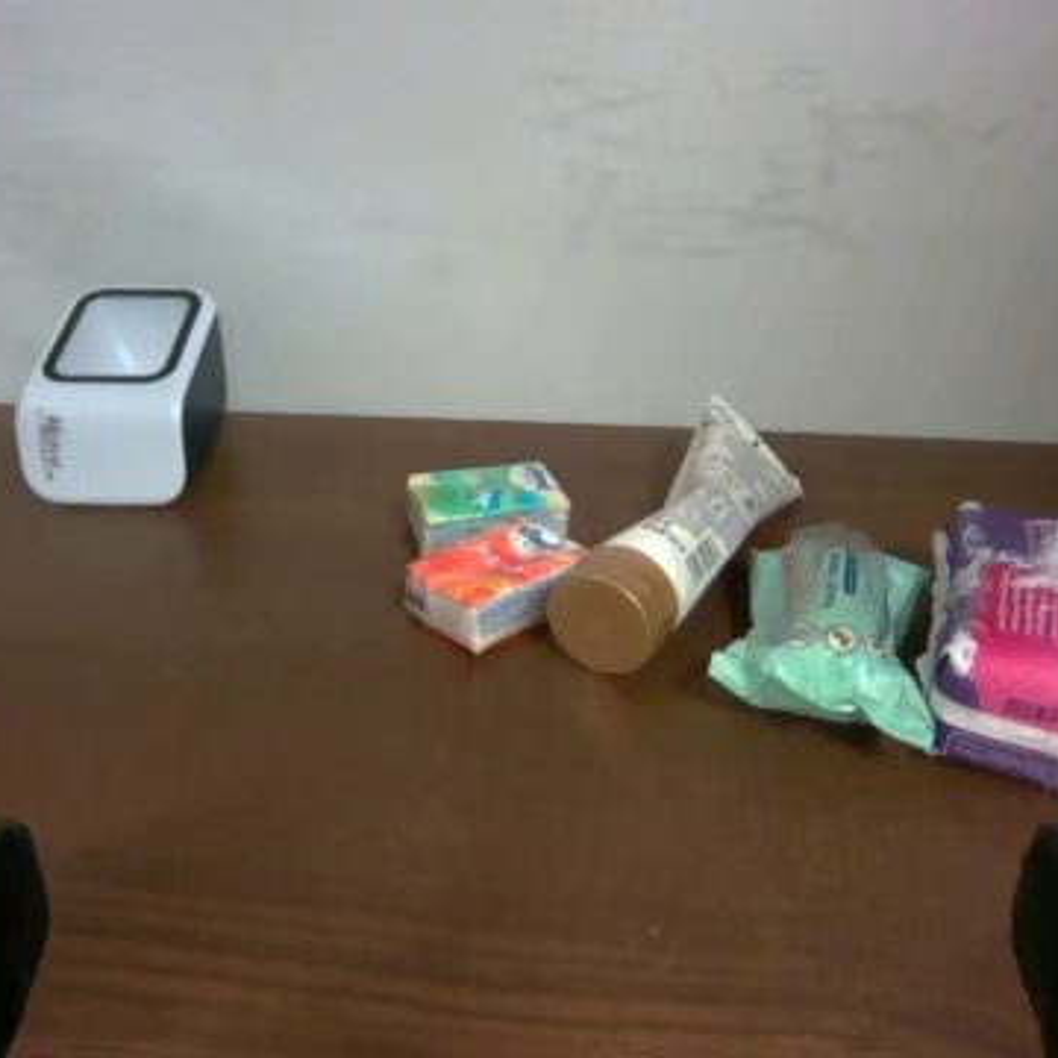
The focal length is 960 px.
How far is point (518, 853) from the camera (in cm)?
31.3
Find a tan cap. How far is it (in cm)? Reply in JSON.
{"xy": [612, 601], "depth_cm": 38.7}
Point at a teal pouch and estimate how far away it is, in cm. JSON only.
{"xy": [812, 665], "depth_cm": 34.9}
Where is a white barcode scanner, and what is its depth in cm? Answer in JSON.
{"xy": [127, 392], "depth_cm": 50.1}
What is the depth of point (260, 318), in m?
0.616
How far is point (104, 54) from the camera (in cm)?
55.1
